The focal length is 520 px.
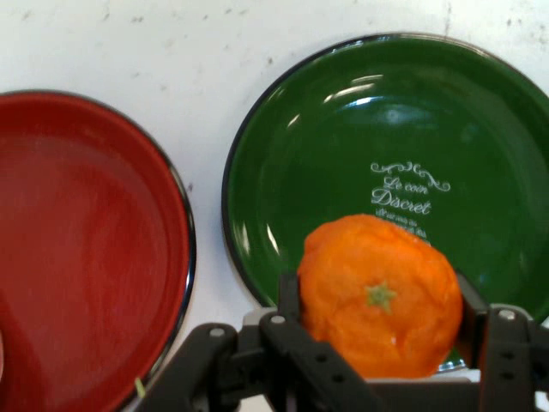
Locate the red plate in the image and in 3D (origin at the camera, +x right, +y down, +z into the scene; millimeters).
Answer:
(86,250), at (-131, 31, 362)

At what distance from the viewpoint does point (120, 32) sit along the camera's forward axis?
0.411m

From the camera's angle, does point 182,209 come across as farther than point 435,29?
No

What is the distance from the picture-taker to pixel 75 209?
37.1 cm

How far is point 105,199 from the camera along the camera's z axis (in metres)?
0.369

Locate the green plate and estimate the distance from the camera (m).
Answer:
(343, 154), 0.365 m

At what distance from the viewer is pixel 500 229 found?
1.119 ft

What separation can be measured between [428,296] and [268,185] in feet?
0.711

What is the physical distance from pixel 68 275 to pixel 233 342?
264mm

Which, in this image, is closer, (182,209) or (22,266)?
(182,209)

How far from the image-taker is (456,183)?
0.353 metres

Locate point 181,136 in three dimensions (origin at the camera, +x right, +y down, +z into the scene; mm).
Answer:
(-69, -50, 382)

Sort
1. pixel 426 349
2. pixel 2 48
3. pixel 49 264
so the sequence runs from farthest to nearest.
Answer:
pixel 2 48
pixel 49 264
pixel 426 349

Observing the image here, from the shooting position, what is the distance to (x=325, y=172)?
14.27 inches

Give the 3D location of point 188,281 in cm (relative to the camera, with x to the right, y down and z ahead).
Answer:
(-5.3, 4.7, 31.9)

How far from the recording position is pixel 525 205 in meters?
0.341

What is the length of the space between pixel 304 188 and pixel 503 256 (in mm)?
135

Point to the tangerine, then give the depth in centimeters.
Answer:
(380, 297), 15.4 centimeters

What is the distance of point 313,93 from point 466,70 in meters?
0.103

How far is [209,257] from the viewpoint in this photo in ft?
1.167
